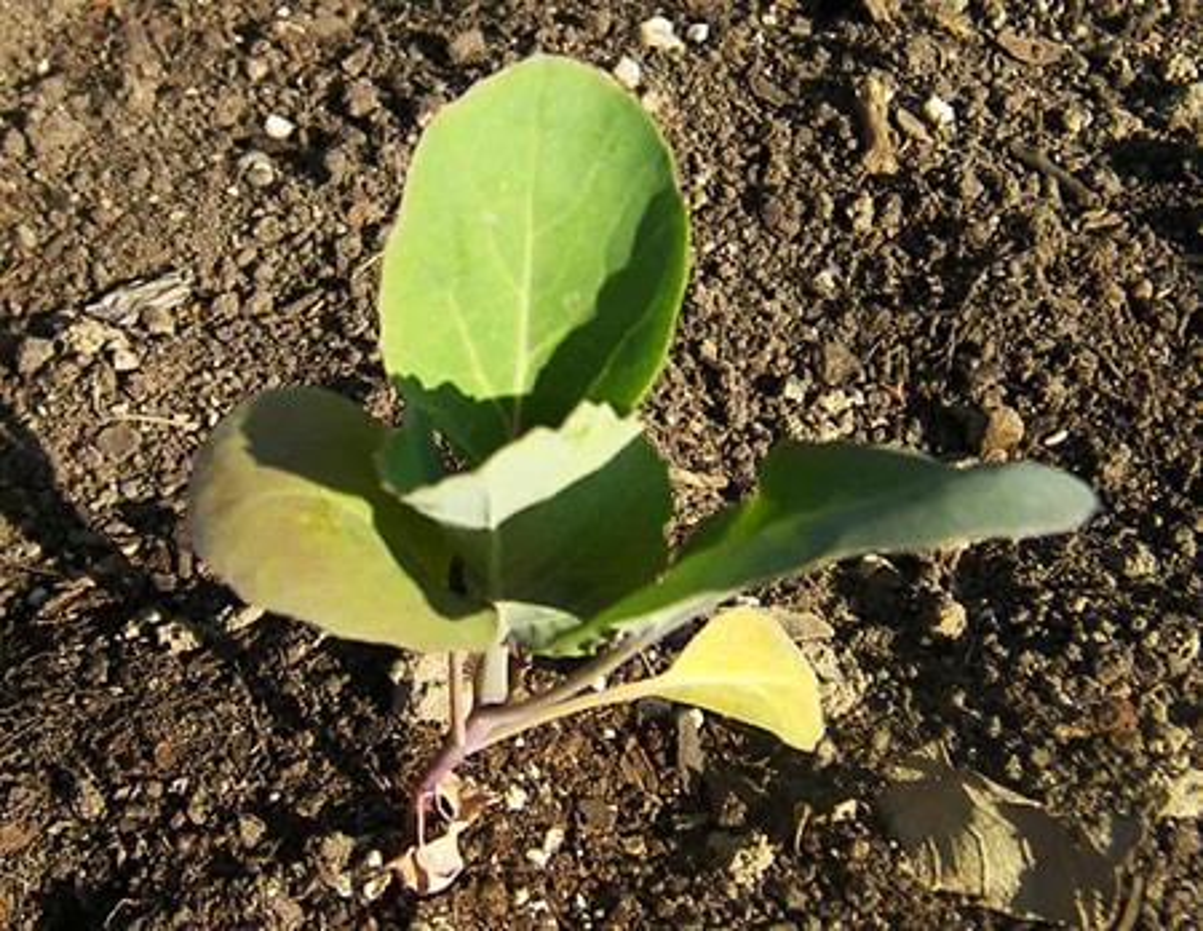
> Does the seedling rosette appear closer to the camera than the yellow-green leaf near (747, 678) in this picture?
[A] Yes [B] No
A
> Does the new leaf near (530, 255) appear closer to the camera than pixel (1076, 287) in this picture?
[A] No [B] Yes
B
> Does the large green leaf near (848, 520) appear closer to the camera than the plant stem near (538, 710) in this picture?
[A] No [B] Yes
B
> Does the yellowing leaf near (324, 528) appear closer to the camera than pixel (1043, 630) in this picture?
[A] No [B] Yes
B
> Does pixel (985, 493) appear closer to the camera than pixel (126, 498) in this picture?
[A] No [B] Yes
B
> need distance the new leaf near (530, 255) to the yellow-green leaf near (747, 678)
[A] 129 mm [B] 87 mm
B
